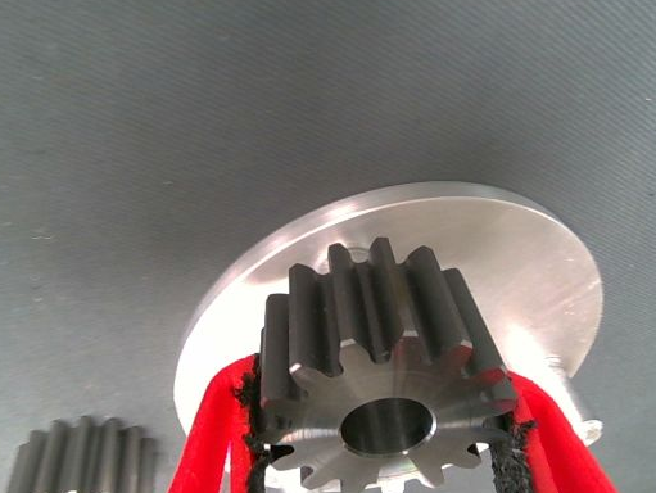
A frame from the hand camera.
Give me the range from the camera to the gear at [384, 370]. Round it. 0.07 meters
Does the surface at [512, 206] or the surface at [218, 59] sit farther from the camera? The surface at [512, 206]
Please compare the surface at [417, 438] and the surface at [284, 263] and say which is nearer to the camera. The surface at [417, 438]
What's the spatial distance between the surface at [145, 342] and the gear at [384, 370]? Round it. 0.09 meters
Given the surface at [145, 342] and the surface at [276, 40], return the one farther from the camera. The surface at [145, 342]
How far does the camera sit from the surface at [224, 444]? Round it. 0.07 meters
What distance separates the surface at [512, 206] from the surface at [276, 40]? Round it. 0.07 meters
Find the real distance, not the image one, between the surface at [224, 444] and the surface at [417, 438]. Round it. 0.03 meters
